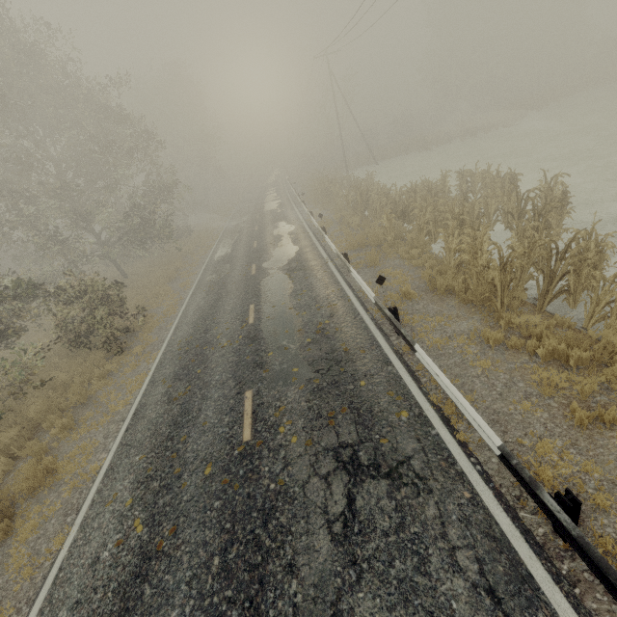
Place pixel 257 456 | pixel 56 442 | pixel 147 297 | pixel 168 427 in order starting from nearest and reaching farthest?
pixel 257 456 < pixel 168 427 < pixel 56 442 < pixel 147 297

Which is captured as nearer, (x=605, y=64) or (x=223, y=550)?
(x=223, y=550)

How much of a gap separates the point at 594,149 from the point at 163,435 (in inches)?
1018

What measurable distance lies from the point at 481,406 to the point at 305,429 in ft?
11.1

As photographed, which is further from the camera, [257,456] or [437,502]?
[257,456]

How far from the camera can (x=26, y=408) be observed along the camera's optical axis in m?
10.5

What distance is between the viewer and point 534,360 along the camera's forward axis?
20.6 feet

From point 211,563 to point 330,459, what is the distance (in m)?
2.33

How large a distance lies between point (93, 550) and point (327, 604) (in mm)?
4425

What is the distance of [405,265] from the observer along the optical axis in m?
11.7

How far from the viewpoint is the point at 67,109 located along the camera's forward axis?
1917 centimetres

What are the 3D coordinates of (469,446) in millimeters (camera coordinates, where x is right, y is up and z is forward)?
(2693, -2307, 5145)

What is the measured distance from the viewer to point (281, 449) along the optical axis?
19.6ft

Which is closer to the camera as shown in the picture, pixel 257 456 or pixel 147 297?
pixel 257 456

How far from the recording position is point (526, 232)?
8969 millimetres

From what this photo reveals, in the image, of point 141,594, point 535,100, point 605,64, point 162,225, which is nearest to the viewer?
point 141,594

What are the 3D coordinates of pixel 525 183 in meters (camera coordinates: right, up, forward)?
(11.90, 6.84, 16.89)

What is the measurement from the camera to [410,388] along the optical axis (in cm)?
645

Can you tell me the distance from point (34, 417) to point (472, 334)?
532 inches

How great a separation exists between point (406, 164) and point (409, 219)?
69.2 ft

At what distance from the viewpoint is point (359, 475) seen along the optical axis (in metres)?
5.11

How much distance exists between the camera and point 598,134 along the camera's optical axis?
20.3 m
